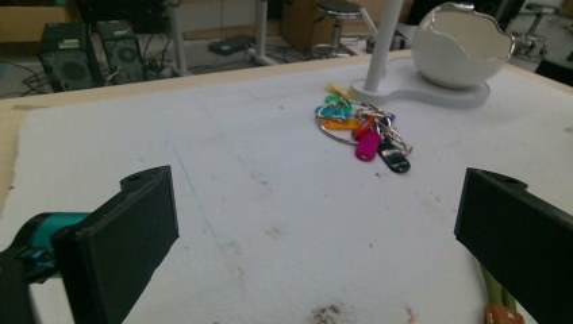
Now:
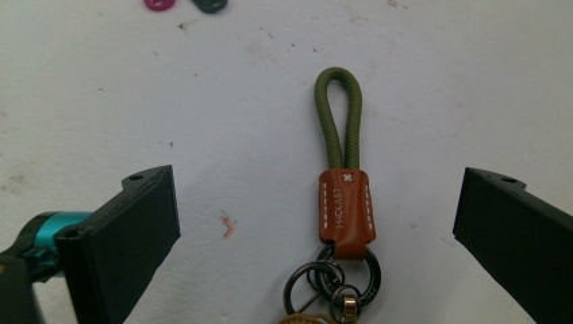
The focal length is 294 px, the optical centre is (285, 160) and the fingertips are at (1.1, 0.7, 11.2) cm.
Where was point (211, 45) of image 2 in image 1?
[397, 192]
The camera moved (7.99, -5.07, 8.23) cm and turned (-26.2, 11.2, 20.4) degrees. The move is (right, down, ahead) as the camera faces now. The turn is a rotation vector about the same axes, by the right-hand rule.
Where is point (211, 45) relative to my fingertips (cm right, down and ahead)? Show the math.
Match in image 1: (397, 192)
Lens distortion: small
Without the rotation = (397, 192) rotated by (26.2, -11.2, -20.4) degrees = (321, 24)
Shift in x = 321 − 211 = 110 px
Pixels from centre = 321 − 285 = 36 px
Depth = (focal length × move right − pixels from centre × move ahead) ÷ shift = (294 × 7.99 − 36 × 8.23) ÷ 110 = (2349.06 − 296.28) ÷ 110 = 2052.78 ÷ 110 = 18.7 cm
Right of the camera = (x − centre x) × depth ÷ focal length = (211 − 285) × 18.7 ÷ 294 = -4.7 cm
Down from the camera = (y − centre y) × depth ÷ focal length = (45 − 160) × 18.7 ÷ 294 = -7.3 cm
From the fingertips = (right, down, depth) − fingertips = (-4.7, -7.3, 18.7) − (1.1, 0.7, 11.2) = (-5.8, -8.0, 7.5) cm
Between the fingers? no
